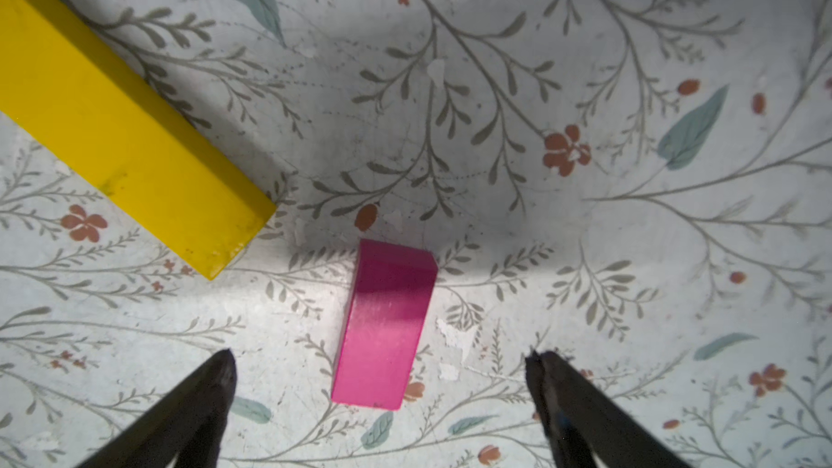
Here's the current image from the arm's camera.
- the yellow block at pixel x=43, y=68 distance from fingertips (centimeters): 13
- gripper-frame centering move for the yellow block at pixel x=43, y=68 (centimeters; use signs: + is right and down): (-10, -8)
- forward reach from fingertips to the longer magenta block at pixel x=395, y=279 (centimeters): 2
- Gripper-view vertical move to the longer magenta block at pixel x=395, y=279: up
